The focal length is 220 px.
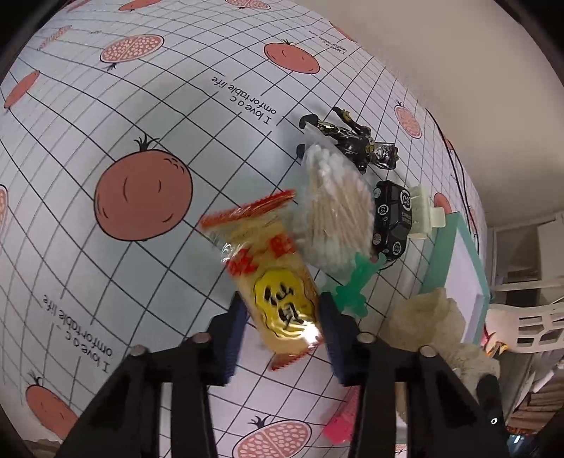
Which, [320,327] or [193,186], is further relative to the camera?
[193,186]

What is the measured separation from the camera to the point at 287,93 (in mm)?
164

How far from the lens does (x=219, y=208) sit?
130 mm

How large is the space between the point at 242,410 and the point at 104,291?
0.121m

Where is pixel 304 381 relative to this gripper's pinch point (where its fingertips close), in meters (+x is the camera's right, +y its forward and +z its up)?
(0.018, 0.007, -0.069)

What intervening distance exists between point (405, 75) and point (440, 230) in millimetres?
333

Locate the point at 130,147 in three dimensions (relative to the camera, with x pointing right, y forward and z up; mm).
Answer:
(-101, 110, 64)

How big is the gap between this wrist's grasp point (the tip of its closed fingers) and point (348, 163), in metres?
0.099

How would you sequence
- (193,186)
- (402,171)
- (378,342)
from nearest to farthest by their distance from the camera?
(378,342) → (193,186) → (402,171)

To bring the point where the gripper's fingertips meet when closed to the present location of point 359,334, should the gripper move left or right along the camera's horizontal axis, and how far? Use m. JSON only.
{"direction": "right", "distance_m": 0.032}

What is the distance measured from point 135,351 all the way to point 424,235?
0.231 meters

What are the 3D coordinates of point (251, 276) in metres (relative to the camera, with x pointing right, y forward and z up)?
(-0.015, 0.104, -0.017)

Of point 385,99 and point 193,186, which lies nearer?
point 193,186

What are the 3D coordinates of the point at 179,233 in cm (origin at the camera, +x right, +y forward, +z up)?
(-6.0, 11.9, 0.5)

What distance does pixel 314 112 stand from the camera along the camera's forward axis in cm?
17.3

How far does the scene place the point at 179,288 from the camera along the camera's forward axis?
11.5 cm

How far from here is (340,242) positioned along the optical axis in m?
0.128

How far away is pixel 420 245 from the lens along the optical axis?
0.688 ft

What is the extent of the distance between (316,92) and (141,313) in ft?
0.779

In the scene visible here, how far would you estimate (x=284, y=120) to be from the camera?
0.519ft

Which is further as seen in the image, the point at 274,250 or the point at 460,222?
the point at 460,222

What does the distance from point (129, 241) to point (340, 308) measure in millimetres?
146

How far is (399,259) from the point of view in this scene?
0.191m

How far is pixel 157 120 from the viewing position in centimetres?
11.8

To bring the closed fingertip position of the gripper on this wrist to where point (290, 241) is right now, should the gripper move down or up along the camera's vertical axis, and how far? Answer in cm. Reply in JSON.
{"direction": "up", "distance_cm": 3.5}

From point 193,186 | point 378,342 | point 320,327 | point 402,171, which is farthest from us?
point 402,171

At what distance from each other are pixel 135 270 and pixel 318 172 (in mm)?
124
